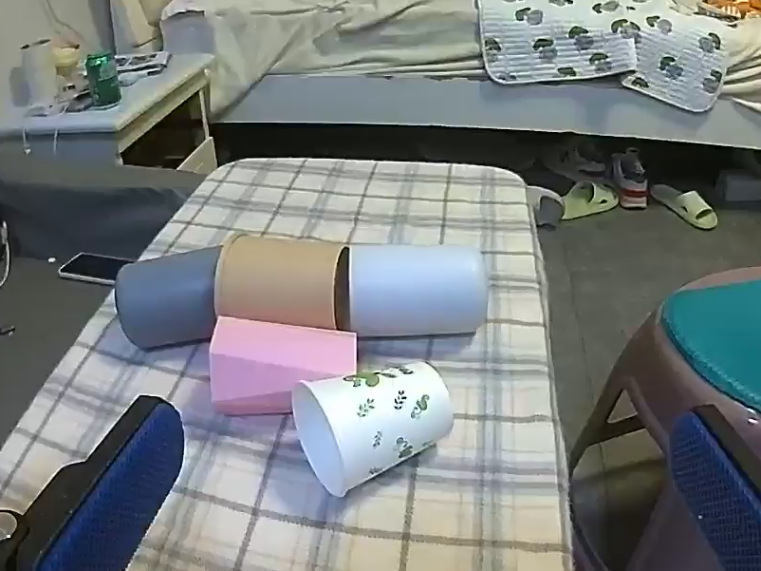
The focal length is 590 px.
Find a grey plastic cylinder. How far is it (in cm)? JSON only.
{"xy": [164, 300], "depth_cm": 41.0}
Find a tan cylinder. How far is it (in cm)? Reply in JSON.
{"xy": [283, 283], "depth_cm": 40.1}
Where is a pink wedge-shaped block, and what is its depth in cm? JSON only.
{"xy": [278, 362], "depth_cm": 35.7}
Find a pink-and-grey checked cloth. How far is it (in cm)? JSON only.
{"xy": [335, 566], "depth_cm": 28.7}
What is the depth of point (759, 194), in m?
1.734
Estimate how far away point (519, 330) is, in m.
0.465
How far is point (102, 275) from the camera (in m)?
0.831
